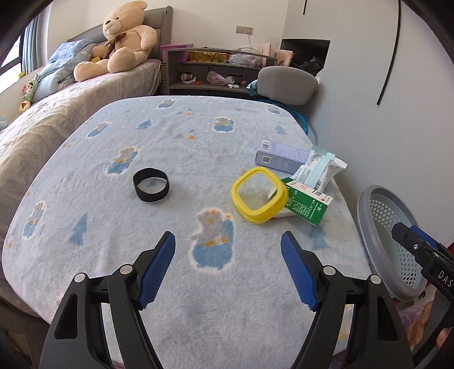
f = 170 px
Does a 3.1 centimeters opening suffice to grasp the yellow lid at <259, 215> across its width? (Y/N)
N.
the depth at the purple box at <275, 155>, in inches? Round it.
Approx. 11 inches.
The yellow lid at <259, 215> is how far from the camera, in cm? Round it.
Approx. 21 centimeters.
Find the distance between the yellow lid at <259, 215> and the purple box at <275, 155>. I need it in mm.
Approx. 130 millimeters.
